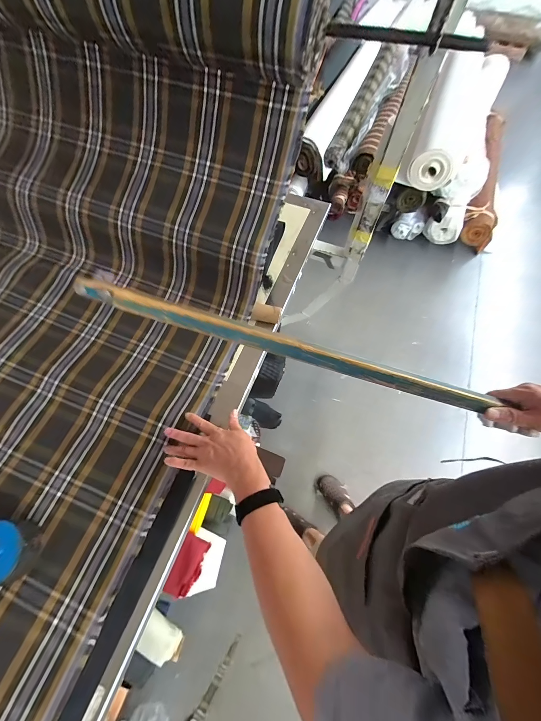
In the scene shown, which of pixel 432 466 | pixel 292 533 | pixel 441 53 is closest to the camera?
pixel 292 533

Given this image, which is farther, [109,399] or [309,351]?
[109,399]

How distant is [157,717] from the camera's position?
880mm

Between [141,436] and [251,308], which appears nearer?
[141,436]

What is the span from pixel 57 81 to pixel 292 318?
0.85 m

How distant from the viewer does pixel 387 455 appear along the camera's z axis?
1.25 metres

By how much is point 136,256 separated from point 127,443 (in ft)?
1.37

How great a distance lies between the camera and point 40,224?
685 millimetres

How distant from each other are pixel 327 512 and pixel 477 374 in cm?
172.4

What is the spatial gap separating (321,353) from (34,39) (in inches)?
34.83

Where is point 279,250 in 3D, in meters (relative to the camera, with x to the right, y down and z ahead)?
(0.026, -0.309, 0.789)

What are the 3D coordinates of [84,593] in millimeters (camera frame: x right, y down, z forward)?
(-291, 366, 441)

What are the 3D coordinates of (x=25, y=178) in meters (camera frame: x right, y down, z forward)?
(-0.557, -0.414, 0.639)

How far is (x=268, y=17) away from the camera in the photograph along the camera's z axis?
39.0cm

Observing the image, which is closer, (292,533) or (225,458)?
(292,533)

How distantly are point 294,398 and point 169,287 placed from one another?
2.876 feet

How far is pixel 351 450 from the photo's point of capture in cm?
129.9

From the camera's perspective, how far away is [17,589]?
0.44 metres

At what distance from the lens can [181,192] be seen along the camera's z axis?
1.960 feet

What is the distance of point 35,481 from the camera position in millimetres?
510

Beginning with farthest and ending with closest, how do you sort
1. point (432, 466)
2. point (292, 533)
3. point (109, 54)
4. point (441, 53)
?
point (432, 466) > point (109, 54) > point (441, 53) > point (292, 533)

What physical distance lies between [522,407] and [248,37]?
26.47 inches

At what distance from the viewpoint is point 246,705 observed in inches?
39.49
